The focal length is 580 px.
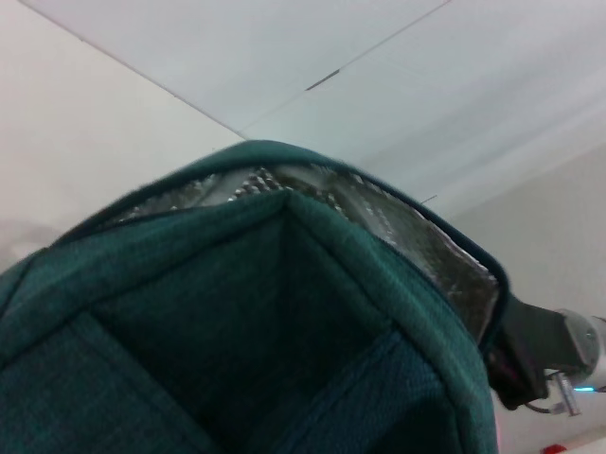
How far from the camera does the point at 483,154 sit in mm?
1177

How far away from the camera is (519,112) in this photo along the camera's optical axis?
1017 mm

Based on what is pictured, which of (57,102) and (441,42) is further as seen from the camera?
(441,42)

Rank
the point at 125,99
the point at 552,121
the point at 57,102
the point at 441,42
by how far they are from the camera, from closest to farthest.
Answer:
the point at 57,102 → the point at 125,99 → the point at 441,42 → the point at 552,121

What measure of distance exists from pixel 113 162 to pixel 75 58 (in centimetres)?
9.1

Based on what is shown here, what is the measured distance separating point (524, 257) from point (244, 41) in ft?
4.282

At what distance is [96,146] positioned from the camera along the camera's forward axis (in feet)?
1.330

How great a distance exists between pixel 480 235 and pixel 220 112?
1.195m

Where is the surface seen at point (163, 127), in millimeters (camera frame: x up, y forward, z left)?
(92, 520, 120)

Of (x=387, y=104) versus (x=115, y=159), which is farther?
(x=387, y=104)

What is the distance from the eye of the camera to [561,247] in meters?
1.591

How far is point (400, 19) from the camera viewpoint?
0.600 m

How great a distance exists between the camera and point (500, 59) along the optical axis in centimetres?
78.3

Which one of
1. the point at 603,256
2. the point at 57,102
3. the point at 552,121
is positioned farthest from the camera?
the point at 603,256

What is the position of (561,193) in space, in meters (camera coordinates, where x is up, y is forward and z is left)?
(0.099, 1.595, -0.726)

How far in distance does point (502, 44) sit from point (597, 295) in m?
1.065

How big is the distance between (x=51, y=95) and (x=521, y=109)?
2.755ft

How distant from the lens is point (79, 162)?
0.378 meters

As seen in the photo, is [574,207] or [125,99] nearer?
[125,99]

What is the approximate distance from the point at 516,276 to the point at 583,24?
3.141 ft

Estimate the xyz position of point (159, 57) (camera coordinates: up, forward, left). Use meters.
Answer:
(0.151, 0.506, 0.119)

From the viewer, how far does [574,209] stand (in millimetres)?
1585

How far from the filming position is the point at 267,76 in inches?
23.59
